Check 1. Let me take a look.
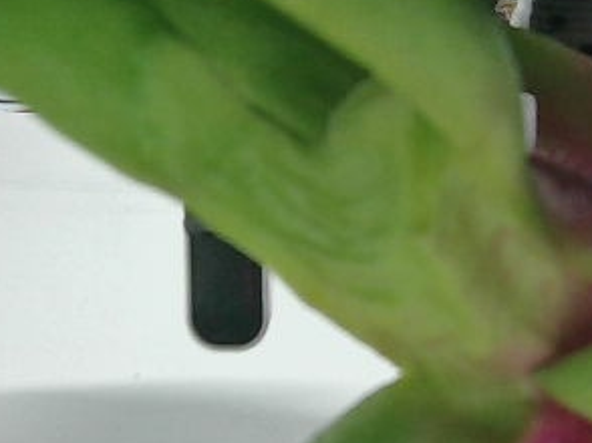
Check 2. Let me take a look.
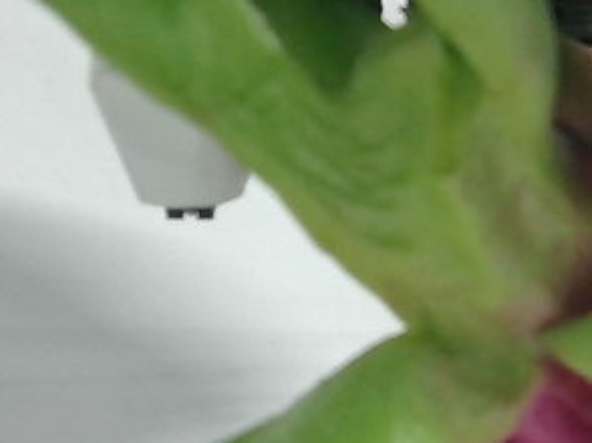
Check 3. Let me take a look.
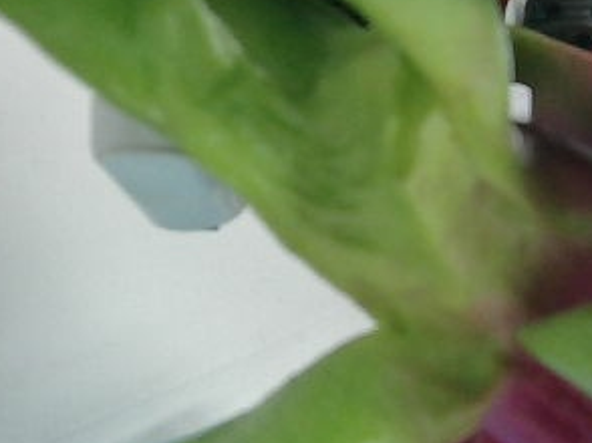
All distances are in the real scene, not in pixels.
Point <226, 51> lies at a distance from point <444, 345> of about 4.2 cm.
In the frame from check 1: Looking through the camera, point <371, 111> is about 9.4 cm away.
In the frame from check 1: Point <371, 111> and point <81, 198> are 28.9 cm apart.
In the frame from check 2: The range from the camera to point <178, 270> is 28.5 cm.
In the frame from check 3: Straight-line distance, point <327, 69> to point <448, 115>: 1.4 cm.
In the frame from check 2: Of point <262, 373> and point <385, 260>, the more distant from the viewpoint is point <262, 373>.
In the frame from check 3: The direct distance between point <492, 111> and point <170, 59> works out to 3.4 cm.
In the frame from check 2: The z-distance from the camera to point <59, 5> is 9.5 cm.
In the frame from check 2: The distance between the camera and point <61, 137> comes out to 30.0 cm.
